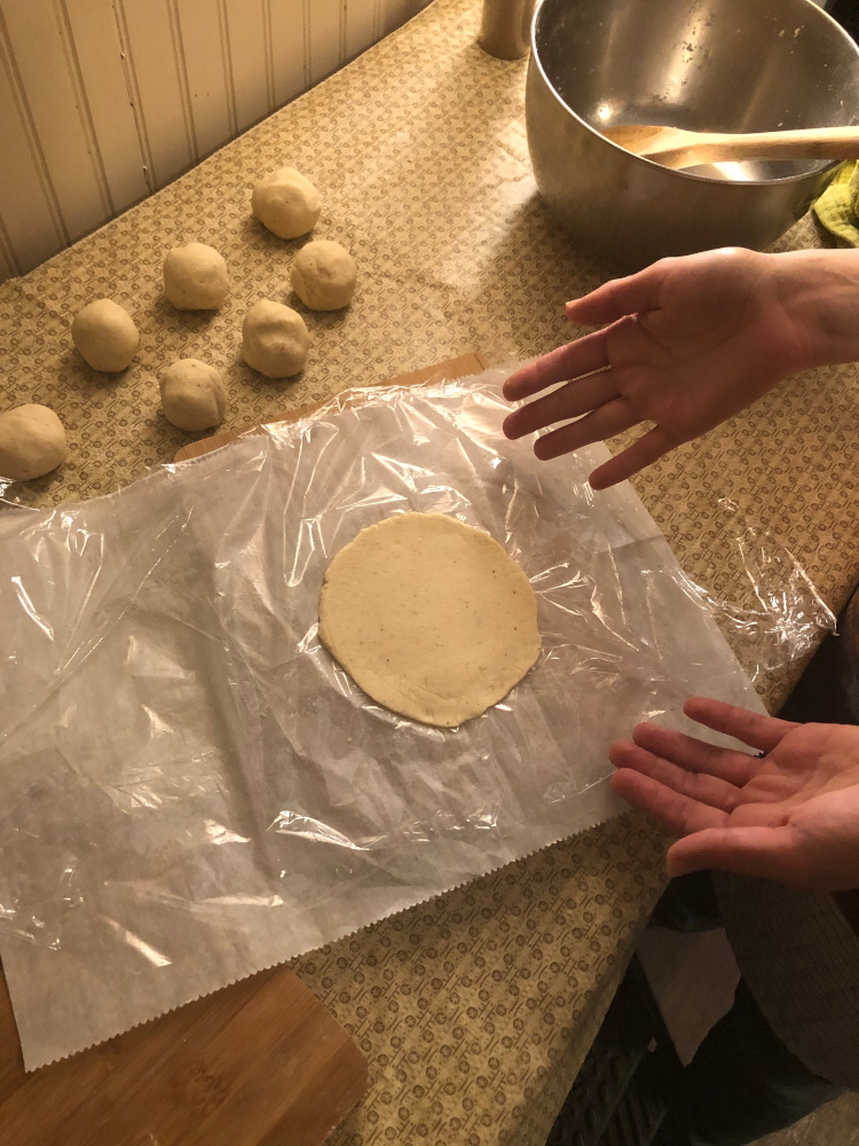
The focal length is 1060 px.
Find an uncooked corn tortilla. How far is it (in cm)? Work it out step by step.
Position in the image: (430, 617)
Opposite edges: (336, 557), (521, 676)
Size in pixels = √((521 − 336)² + (676 − 557)²) = 220 px
Real size ≈ 13.5 cm
Depth = focal length × real size ÷ size in pixels = 1060 × 13.5 ÷ 220 = 65.0 cm
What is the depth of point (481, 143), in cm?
90.9
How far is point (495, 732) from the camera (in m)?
0.613
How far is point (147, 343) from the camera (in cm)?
74.4
